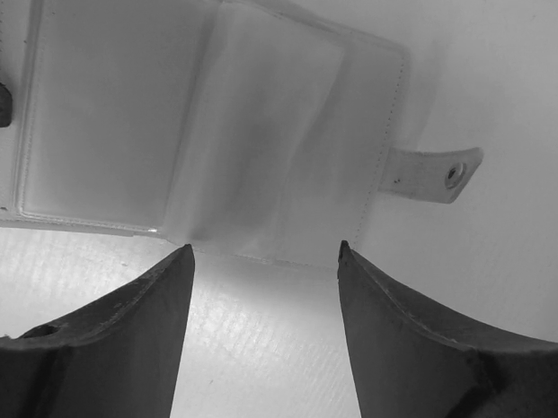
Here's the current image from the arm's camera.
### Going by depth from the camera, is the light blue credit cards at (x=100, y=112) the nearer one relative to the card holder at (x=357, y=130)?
Yes

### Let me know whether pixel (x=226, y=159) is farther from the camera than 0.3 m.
No

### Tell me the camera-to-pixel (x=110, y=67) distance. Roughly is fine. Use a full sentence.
The depth of pixel (x=110, y=67) is 0.14 m.

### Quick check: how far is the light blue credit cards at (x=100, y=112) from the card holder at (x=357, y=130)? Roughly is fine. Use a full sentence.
The card holder at (x=357, y=130) lies at a distance from the light blue credit cards at (x=100, y=112) of about 0.11 m.

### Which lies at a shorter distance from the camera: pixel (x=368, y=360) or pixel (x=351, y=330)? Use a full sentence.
Of pixel (x=368, y=360) and pixel (x=351, y=330), the lower depth value goes to pixel (x=368, y=360).

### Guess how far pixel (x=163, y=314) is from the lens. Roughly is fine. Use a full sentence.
Pixel (x=163, y=314) has a depth from the camera of 0.10 m.

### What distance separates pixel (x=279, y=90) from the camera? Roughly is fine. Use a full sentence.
The z-distance from the camera to pixel (x=279, y=90) is 0.17 m.

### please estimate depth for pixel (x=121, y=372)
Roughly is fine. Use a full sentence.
Pixel (x=121, y=372) appears at a camera distance of 0.07 m.

